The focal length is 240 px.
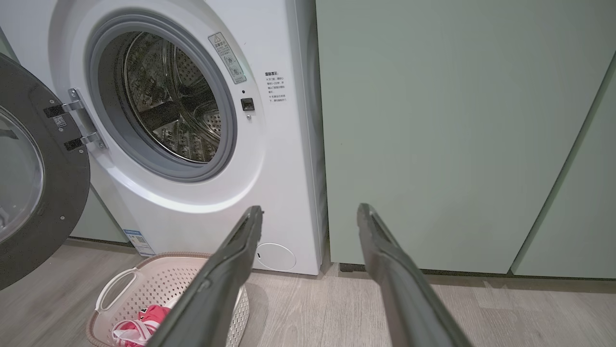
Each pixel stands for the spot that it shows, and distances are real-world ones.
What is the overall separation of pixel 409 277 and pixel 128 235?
2.933 ft

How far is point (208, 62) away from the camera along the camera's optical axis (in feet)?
1.331

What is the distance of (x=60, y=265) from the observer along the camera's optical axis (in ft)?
2.706

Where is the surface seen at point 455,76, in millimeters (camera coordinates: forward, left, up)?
(347, -223, 149)

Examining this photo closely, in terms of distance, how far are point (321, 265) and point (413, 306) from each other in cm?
67.9

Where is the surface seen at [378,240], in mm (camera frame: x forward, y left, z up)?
(83, -25, -23)

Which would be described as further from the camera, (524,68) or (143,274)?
(143,274)

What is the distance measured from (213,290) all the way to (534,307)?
79.9cm

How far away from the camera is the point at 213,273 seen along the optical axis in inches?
2.73

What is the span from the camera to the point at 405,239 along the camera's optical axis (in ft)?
1.737

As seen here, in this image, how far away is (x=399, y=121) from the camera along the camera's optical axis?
15.51 inches

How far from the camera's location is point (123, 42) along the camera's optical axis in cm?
46.2

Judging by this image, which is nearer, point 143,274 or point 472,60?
point 472,60

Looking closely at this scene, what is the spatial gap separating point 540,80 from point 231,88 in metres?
0.496

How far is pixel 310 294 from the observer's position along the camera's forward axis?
629 mm

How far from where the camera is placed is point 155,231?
67.5cm

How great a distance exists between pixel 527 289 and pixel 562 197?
1.028 feet

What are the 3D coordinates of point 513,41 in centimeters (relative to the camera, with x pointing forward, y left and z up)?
(31.4, -28.8, 18.9)

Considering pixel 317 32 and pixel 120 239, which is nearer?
pixel 317 32

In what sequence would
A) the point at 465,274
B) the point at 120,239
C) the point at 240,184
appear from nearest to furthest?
the point at 240,184 → the point at 465,274 → the point at 120,239

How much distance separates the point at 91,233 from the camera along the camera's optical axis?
2.499ft

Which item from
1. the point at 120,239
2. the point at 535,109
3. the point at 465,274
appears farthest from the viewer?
the point at 120,239

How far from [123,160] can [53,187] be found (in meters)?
0.145
